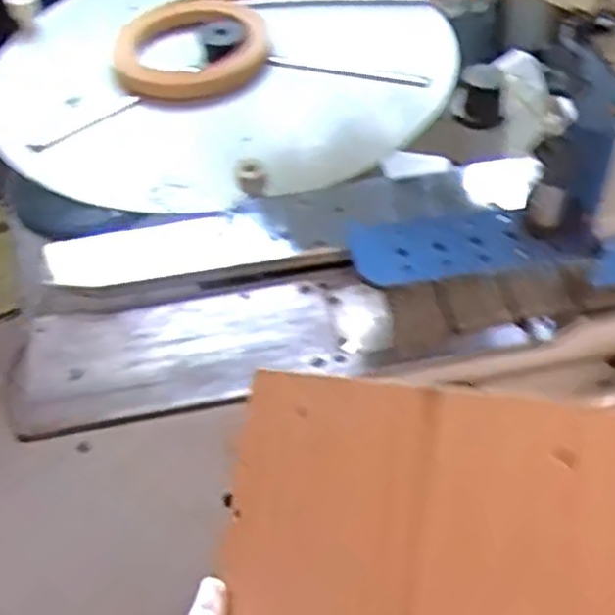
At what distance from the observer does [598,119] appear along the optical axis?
59.4cm

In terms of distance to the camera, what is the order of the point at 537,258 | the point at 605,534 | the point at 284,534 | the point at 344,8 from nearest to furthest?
the point at 605,534 → the point at 284,534 → the point at 537,258 → the point at 344,8

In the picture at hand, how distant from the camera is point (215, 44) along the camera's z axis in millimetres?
1099

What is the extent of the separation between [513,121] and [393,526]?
773 mm

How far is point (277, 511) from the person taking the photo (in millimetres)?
485

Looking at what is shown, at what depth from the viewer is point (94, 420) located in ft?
2.303

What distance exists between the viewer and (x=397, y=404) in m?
0.410

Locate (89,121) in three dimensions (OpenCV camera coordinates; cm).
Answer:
(-28.4, -24.5, 102.4)

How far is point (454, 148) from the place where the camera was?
1.041m

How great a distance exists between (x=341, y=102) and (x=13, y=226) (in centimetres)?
112.8

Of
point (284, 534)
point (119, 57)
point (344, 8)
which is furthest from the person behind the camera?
point (344, 8)

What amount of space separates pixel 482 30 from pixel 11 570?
5.510ft

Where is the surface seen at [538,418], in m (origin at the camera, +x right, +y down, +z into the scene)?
(0.104, 0.050, 0.337)

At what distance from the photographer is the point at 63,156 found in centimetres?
101.6

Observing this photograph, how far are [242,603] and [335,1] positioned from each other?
953 mm

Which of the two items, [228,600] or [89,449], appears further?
[89,449]

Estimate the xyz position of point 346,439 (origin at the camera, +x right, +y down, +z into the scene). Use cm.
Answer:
(2.3, 7.6, 44.7)

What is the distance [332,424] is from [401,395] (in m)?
0.065

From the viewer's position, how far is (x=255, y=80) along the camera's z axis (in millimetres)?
1086

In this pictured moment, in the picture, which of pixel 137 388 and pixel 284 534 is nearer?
pixel 284 534

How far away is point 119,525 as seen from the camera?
5.152 feet

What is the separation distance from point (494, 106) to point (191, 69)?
42.8 centimetres
